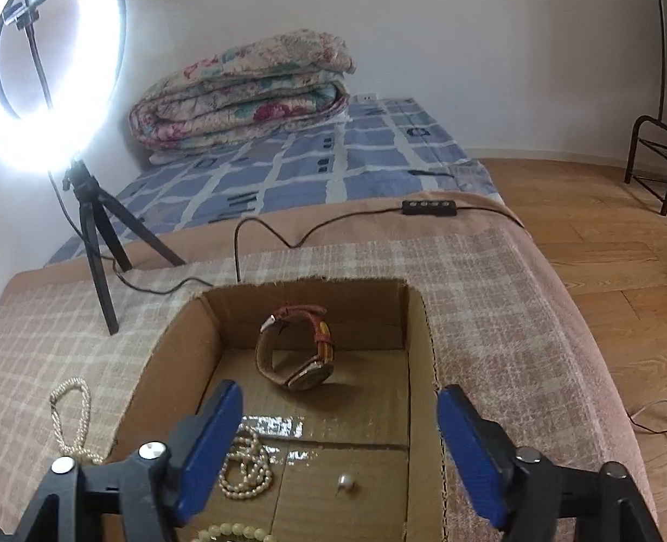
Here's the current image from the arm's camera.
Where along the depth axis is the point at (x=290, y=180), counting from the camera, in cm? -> I'd say 62.3 cm.
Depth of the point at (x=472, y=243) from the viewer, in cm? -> I'd estimate 33.5 cm.
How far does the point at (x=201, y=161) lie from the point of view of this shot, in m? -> Close to 0.895 m.
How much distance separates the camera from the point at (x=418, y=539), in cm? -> Looks like 11.5 cm.
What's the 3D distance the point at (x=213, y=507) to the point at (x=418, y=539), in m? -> Around 0.127 m, point to point.
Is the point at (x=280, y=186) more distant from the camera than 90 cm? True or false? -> False
